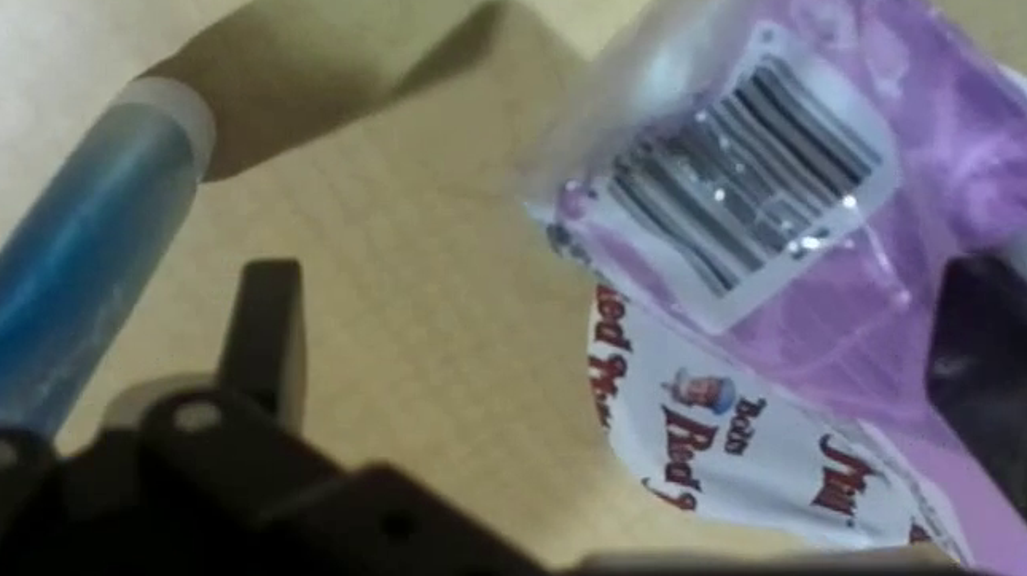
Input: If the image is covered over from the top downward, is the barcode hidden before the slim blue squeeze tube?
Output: yes
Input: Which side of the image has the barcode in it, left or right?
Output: right
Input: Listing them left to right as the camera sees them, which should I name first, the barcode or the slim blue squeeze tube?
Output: the slim blue squeeze tube
